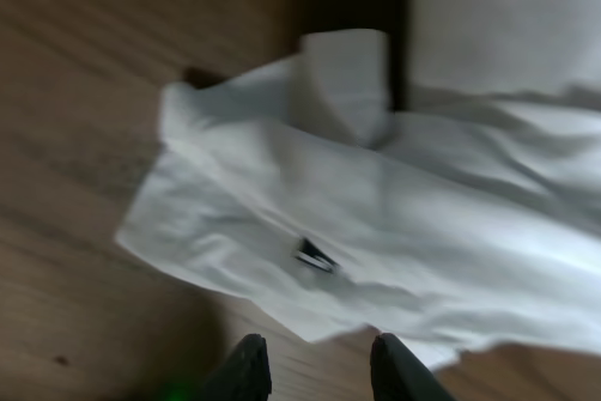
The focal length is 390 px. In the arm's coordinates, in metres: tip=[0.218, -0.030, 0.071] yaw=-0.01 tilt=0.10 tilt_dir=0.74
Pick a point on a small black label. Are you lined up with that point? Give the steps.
Small black label: at (309, 255)
Where the gripper would land: (306, 233)
Gap right in the picture ≈ 0.001 m
Gap up in the picture ≈ -0.013 m
Picture right, in the arm's axes = (cos(yaw), sin(yaw)) = (cos(-0.01), sin(-0.01)) = (1.000, -0.010)
Picture up, in the arm's axes = (-sin(yaw), cos(yaw)) = (0.010, 1.000)
Move = gap right · picture right + gap up · picture up = 0.001 · (1.000, -0.010) + (-0.013) · (0.010, 1.000) = (0.001, -0.013) m
Goal = tip + move = (0.218, -0.030) + (0.001, -0.013) = (0.219, -0.043) m
Distance to move = √(0.001² + (-0.013)²) = 0.013 m
Lined up (within 0.02 m)? 0.013 < 0.02, so yes
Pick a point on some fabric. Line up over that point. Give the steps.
Fabric: at (505, 229)
Where the gripper would land: (306, 233)
Gap right in the picture ≈ 0.083 m
Gap up in the picture ≈ 0.001 m
Picture right, in the arm's axes = (cos(yaw), sin(yaw)) = (cos(-0.01), sin(-0.01)) = (1.000, -0.010)
Picture up, in the arm's axes = (-sin(yaw), cos(yaw)) = (0.010, 1.000)
Move = gap right · picture right + gap up · picture up = 0.083 · (1.000, -0.010) + 0.001 · (0.010, 1.000) = (0.083, 0.000) m
Goal = tip + move = (0.218, -0.030) + (0.083, 0.000) = (0.301, -0.030) m
Distance to move = √(0.083² + 0.000²) = 0.083 m
Lined up already (within 0.02 m)? 0.083 ≥ 0.02, so no
